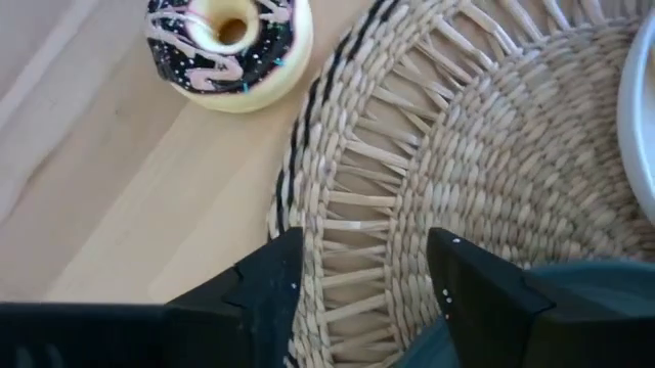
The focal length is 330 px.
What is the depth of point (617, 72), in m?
0.159
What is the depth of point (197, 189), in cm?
18.5
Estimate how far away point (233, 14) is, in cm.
16.1
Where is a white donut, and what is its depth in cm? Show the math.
Location: (230, 45)
Edge pixels: (153, 56), (309, 56)
Size in the image = 309 - 153 = 156 px
Actual size ≈ 7.6 cm
Depth = focal length · actual size / size in the image = 330 · 7.6 / 156 = 16.1 cm
